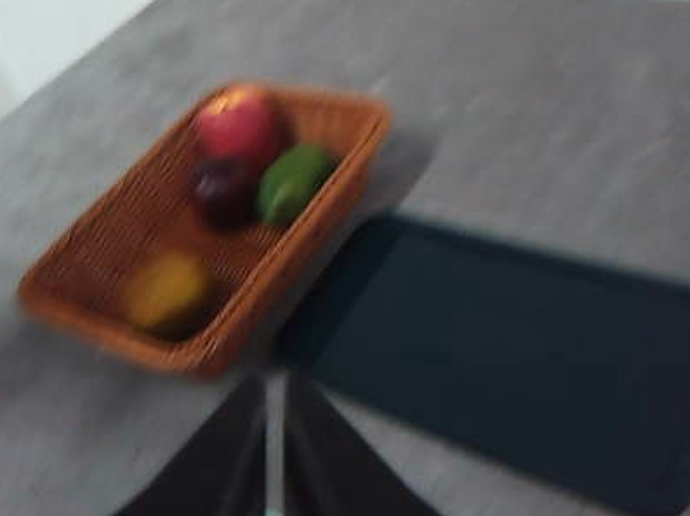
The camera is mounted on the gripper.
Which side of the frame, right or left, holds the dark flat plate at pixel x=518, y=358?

right

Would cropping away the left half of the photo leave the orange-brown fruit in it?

no

